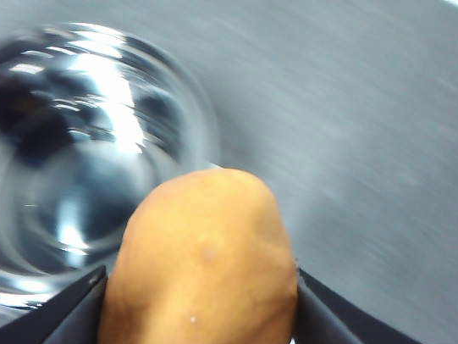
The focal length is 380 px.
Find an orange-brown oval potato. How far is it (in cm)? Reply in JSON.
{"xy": [201, 298], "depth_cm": 8.7}
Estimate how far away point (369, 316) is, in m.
0.097
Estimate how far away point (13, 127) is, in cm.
35.7
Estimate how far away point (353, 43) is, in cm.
49.4
